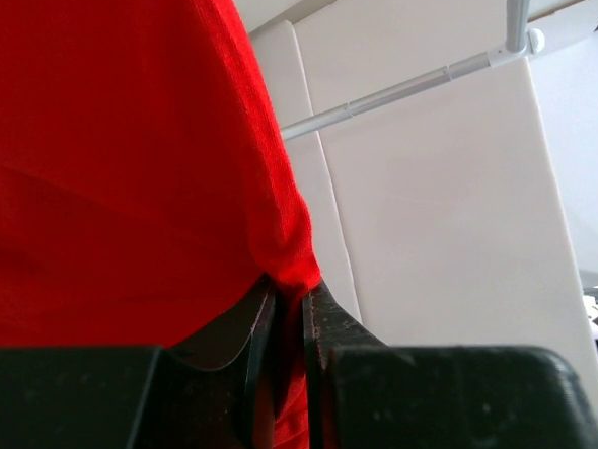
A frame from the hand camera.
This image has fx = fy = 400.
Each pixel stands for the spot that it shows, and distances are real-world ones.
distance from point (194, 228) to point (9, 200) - 7.8 centimetres
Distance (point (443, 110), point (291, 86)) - 29.5 centimetres
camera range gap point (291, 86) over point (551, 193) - 15.7 centimetres
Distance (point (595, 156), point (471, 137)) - 131.2 centimetres
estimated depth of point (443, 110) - 68.4 centimetres
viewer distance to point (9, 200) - 16.2 centimetres
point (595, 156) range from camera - 159.4 centimetres
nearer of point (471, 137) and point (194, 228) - Point (194, 228)
